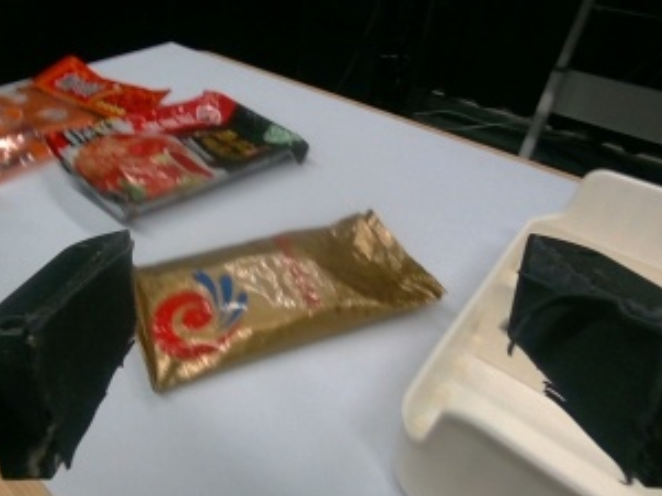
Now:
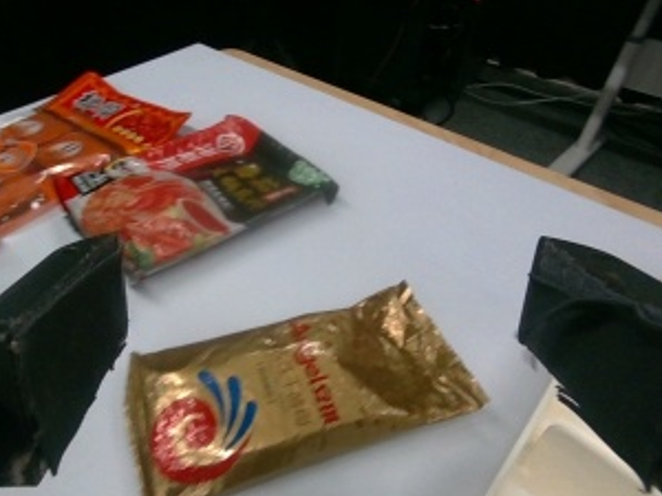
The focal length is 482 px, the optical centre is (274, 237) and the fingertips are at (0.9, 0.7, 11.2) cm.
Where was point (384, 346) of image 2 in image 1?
[356, 258]
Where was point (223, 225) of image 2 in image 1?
[207, 171]
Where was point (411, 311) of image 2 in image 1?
[378, 232]
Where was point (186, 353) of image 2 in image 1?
[180, 262]
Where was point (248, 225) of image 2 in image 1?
[229, 172]
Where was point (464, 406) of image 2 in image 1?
[425, 298]
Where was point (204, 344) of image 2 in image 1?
[196, 255]
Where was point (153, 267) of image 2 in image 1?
[145, 202]
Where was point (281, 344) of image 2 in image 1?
[266, 251]
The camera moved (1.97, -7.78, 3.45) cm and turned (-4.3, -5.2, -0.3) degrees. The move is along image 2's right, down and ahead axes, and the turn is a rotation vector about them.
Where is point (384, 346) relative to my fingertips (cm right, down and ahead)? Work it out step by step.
In image 1: (356, 258)
Lens distortion: small
With the camera's turn undone = (356, 258) rotated by (4.3, 5.2, 0.3) degrees = (402, 222)
Parallax in y = 222 - 346 = -124 px
Pixels from centre = 222 - 237 = -15 px
Depth = (focal length * move down - pixels from centre * move ahead) / parallax = (482 * (-7.78) - (-15) * 3.45) / (-124) = (-3749.96 - (-51.75)) / (-124) = -3698.21 / (-124) = 29.8 cm
Right of the camera = (x - centre x) * depth / focal length = (384 - 274) * 29.8 / 482 = 6.8 cm
Down from the camera = (y - centre y) * depth / focal length = (346 - 237) * 29.8 / 482 = 6.7 cm
Offset = (right, down, depth) - fingertips = (6.8, 6.7, 29.8) - (0.9, 0.7, 11.2) = (5.9, 6.0, 18.6) cm
Would closing now pinch that exact spot? no
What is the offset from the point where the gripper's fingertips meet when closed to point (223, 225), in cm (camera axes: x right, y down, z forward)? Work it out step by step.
In image 1: (207, 171)
Lens distortion: small
With the camera's turn undone = (207, 171) rotated by (4.3, 5.2, 0.3) degrees = (251, 134)
Parallax in y = 134 - 225 = -91 px
Pixels from centre = 134 - 237 = -103 px
Depth = (focal length * move down - pixels from centre * move ahead) / parallax = (482 * (-7.78) - (-103) * 3.45) / (-91) = (-3749.96 - (-355.35)) / (-91) = -3394.61 / (-91) = 37.3 cm
Right of the camera = (x - centre x) * depth / focal length = (223 - 274) * 37.3 / 482 = -3.9 cm
Down from the camera = (y - centre y) * depth / focal length = (225 - 237) * 37.3 / 482 = -0.9 cm
Offset = (right, down, depth) - fingertips = (-3.9, -0.9, 37.3) - (0.9, 0.7, 11.2) = (-4.8, -1.6, 26.1) cm
Would closing now pinch that exact spot? no
